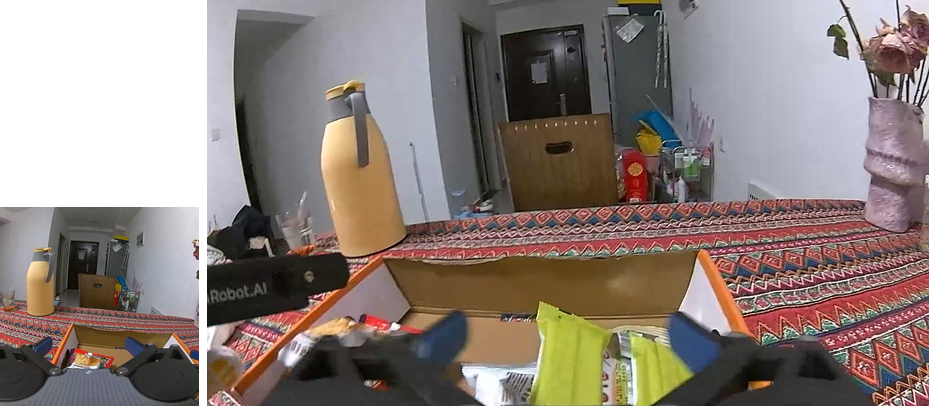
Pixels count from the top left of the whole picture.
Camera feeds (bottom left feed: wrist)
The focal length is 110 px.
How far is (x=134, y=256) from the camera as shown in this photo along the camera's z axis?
237.5cm

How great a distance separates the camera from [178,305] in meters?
0.981

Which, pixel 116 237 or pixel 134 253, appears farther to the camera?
pixel 116 237

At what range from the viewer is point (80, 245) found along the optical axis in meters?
4.237

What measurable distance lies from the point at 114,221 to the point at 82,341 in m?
3.902

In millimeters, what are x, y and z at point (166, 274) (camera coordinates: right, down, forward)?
(843, -399, 1206)

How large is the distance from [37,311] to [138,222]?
107.18 inches

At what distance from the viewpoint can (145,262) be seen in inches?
71.84

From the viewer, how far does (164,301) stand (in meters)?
1.257

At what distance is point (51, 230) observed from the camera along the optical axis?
2.157m

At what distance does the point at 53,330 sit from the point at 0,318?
0.294m

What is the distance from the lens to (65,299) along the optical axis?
10.958 ft

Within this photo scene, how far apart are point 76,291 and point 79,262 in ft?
4.083

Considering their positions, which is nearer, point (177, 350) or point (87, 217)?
point (177, 350)

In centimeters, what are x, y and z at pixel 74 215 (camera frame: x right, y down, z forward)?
(-72.1, -293.2, 276.9)

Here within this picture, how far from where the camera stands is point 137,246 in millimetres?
2126

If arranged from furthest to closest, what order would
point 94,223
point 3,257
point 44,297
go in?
point 94,223
point 3,257
point 44,297
